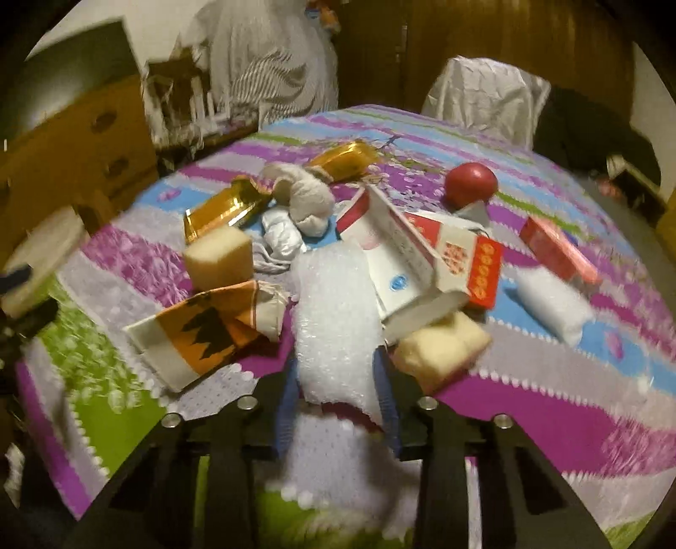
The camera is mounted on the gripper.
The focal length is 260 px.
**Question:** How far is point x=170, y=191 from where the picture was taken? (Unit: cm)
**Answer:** 31.9 cm

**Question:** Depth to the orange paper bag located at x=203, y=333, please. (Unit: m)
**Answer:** 0.123 m

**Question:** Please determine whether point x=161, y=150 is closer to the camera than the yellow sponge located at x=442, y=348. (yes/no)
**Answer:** No

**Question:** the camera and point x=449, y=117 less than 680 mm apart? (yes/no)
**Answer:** No

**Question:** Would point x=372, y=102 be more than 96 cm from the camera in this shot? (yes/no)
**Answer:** Yes

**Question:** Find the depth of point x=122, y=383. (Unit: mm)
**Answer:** 124 mm

